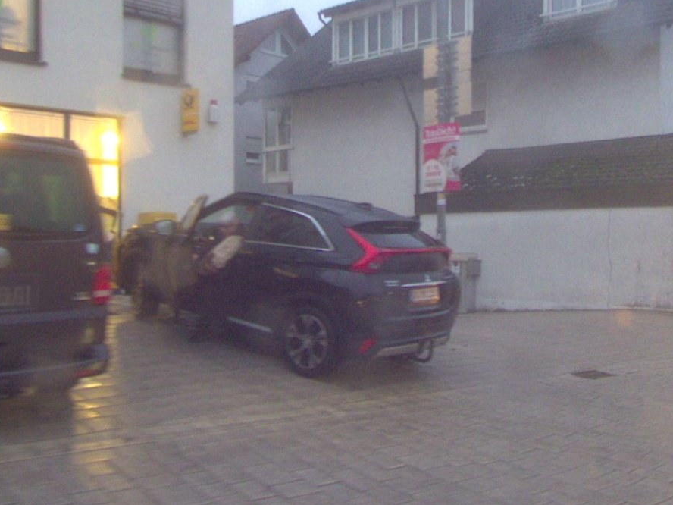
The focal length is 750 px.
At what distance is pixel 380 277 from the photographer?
23.0 ft

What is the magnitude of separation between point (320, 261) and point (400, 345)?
1.06 m

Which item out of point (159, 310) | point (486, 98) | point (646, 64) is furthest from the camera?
point (486, 98)

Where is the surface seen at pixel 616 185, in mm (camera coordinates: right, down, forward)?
(5884, -1362, 16168)

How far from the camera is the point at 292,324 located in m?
7.38

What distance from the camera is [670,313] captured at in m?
14.9

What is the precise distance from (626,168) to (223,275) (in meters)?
11.9

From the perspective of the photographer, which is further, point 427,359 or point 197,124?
point 197,124

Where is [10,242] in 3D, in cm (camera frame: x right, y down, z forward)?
(-214, -7, 482)

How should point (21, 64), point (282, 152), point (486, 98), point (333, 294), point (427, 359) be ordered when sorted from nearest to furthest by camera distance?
point (333, 294) < point (427, 359) < point (21, 64) < point (486, 98) < point (282, 152)

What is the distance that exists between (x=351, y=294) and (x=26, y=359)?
9.89 feet

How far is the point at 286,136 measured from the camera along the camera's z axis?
28.9 m

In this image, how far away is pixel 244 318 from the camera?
7741mm

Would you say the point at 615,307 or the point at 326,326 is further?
the point at 615,307

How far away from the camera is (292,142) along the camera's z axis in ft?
88.9

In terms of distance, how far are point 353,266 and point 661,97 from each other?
14473 millimetres

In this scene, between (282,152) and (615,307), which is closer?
(615,307)

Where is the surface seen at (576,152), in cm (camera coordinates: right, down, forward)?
(594, -238, 1901)

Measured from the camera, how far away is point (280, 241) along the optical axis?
7706mm

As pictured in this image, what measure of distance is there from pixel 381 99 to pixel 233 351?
17.7m

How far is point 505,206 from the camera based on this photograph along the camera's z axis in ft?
58.4

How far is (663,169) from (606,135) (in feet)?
11.7

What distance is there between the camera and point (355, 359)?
725cm
